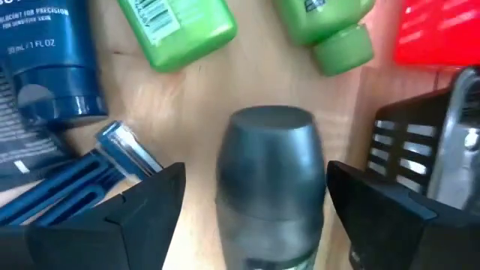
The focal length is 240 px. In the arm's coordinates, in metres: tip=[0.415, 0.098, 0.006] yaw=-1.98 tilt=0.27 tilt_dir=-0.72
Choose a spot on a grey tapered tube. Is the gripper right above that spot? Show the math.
Grey tapered tube: at (271, 172)
Going straight down, the gripper lands at: (263, 177)
Offset right in the image ≈ -0.003 m
Offset up in the image ≈ 0.010 m
Image right, in the arm's axes = (cos(yaw), sin(yaw)) = (cos(-1.98), sin(-1.98)) = (-0.398, -0.917)
Image up, in the arm's axes = (-sin(yaw), cos(yaw)) = (0.917, -0.398)
Move = offset right × image right + offset up × image up = -0.003 × (-0.398, -0.917) + 0.010 × (0.917, -0.398) = (0.010, -0.001) m
New position = tip + move = (0.415, 0.098) + (0.010, -0.001) = (0.425, 0.097) m
Distance to move = √(0.010² + (-0.001)²) = 0.010 m
Lined up (within 0.02 m)? 0.010 < 0.02, so yes
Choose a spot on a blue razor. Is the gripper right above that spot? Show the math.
Blue razor: at (67, 187)
Going straight down, the gripper lands at: (263, 177)
Offset right in the image ≈ -0.086 m
Offset up in the image ≈ -0.003 m
Image right, in the arm's axes = (cos(yaw), sin(yaw)) = (cos(-1.98), sin(-1.98)) = (-0.398, -0.917)
Image up, in the arm's axes = (-sin(yaw), cos(yaw)) = (0.917, -0.398)
Move = offset right × image right + offset up × image up = -0.086 × (-0.398, -0.917) + (-0.003) × (0.917, -0.398) = (0.031, 0.080) m
New position = tip + move = (0.415, 0.098) + (0.031, 0.080) = (0.446, 0.178) m
Distance to move = √(0.031² + 0.080²) = 0.086 m
Lined up (within 0.02 m)? 0.086 ≥ 0.02, so no
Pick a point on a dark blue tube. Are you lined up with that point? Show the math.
Dark blue tube: at (45, 67)
Going straight down, the gripper lands at: (263, 177)
Offset right in the image ≈ -0.083 m
Offset up in the image ≈ 0.046 m
Image right, in the arm's axes = (cos(yaw), sin(yaw)) = (cos(-1.98), sin(-1.98)) = (-0.398, -0.917)
Image up, in the arm's axes = (-sin(yaw), cos(yaw)) = (0.917, -0.398)
Move = offset right × image right + offset up × image up = -0.083 × (-0.398, -0.917) + 0.046 × (0.917, -0.398) = (0.075, 0.058) m
New position = tip + move = (0.415, 0.098) + (0.075, 0.058) = (0.490, 0.156) m
Distance to move = √(0.075² + 0.058²) = 0.095 m
Lined up (within 0.02 m)? 0.095 ≥ 0.02, so no
